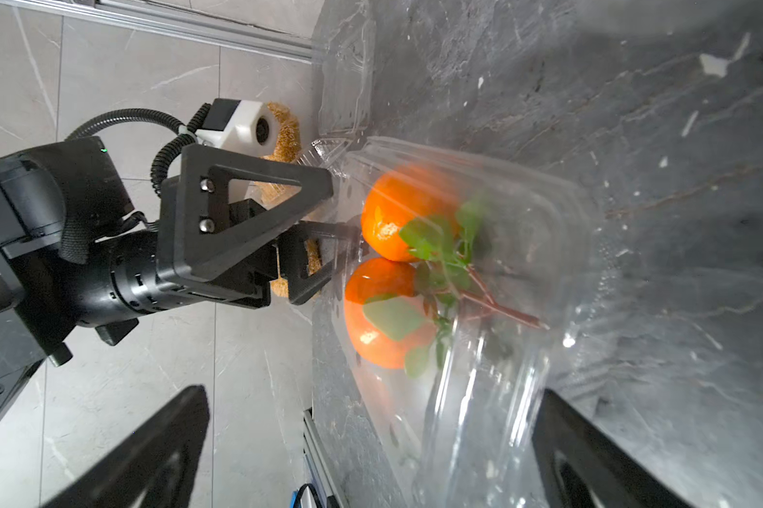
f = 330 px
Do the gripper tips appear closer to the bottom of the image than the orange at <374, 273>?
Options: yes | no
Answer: yes
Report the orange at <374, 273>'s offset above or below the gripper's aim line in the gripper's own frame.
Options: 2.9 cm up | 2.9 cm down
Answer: 2.9 cm down
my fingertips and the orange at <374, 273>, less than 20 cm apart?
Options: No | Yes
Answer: Yes
